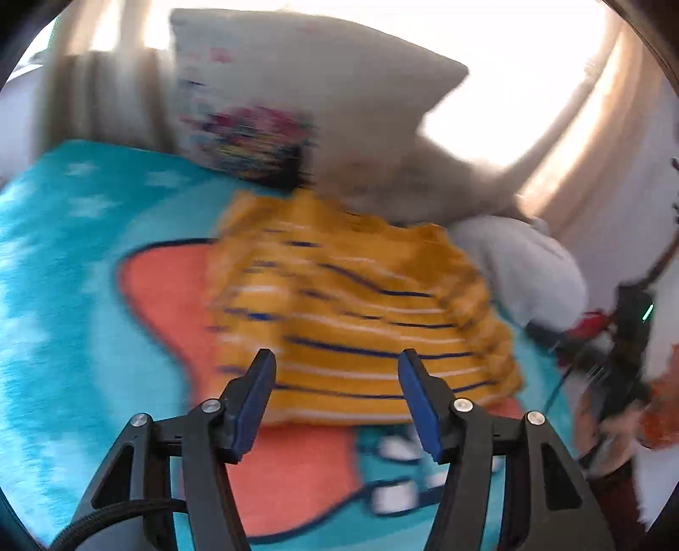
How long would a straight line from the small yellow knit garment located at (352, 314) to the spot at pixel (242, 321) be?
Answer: 4.0 inches
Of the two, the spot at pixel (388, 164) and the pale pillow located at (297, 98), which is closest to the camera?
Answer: The pale pillow located at (297, 98)
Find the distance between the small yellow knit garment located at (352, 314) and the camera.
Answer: 9.2 inches
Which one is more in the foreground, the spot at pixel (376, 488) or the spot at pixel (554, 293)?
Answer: The spot at pixel (376, 488)
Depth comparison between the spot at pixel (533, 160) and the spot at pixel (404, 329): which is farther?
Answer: The spot at pixel (533, 160)
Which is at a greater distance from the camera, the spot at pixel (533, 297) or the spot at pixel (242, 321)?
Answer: The spot at pixel (533, 297)
